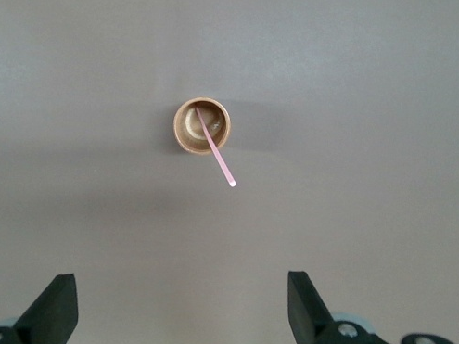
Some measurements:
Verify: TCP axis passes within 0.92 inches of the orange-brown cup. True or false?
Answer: False.
